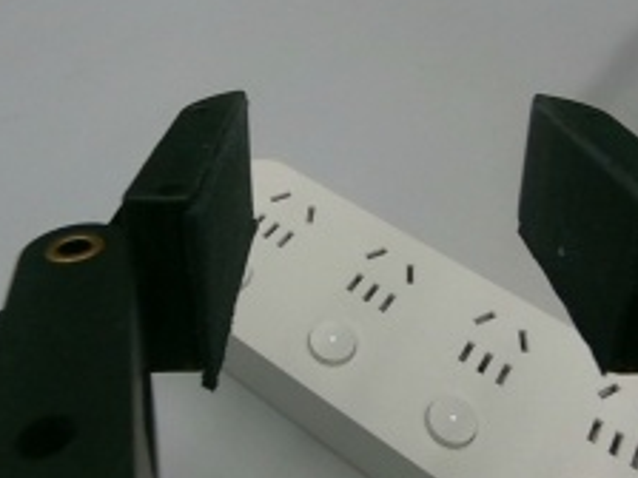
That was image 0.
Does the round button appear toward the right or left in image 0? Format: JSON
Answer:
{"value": "right"}
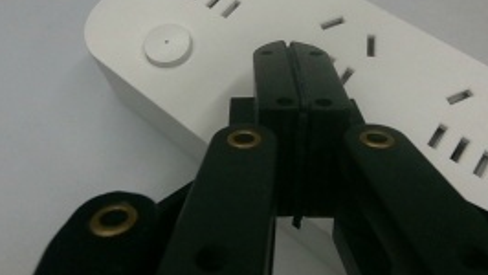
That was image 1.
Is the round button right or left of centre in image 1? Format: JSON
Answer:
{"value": "left"}
